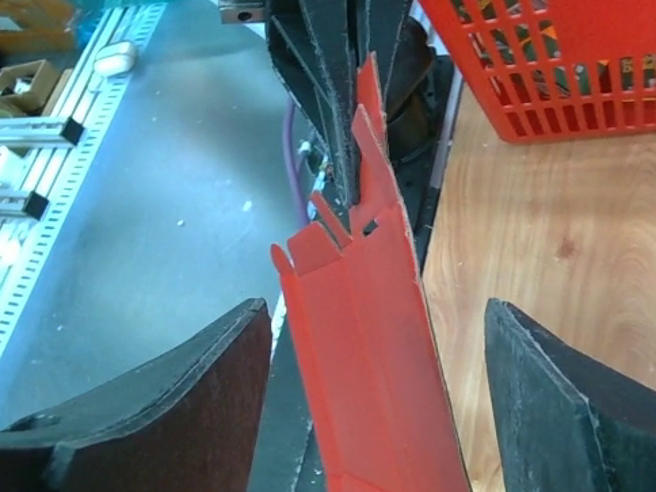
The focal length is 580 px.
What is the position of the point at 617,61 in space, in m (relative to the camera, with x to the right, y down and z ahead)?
(0.196, -0.125, 0.377)

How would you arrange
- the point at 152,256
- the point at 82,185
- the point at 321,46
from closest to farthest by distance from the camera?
the point at 321,46
the point at 152,256
the point at 82,185

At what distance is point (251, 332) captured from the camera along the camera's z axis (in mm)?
130

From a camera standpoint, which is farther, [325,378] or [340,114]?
[325,378]

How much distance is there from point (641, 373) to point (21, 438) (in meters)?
0.41

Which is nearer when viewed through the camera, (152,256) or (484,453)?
(484,453)

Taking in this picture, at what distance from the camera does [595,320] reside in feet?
1.36

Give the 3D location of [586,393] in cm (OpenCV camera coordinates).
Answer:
(3.8, 2.2, 8.3)

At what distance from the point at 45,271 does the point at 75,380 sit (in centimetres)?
16.0

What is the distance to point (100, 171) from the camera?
0.74 meters

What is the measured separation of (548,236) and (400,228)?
0.31 metres

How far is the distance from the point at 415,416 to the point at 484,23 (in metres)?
0.26

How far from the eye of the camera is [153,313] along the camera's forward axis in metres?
0.60

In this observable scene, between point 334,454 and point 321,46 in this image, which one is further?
point 334,454

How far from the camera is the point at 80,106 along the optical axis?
81.7 cm

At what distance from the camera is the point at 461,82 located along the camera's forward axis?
563 mm

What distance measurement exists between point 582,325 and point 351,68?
306 mm

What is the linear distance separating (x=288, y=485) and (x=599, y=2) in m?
0.41

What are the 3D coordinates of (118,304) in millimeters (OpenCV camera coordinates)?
(-218, 61, 629)

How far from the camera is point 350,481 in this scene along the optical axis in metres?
0.32

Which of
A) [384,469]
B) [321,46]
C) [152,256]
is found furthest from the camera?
[152,256]

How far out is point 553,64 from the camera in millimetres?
387

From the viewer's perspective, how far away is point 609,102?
0.43 meters
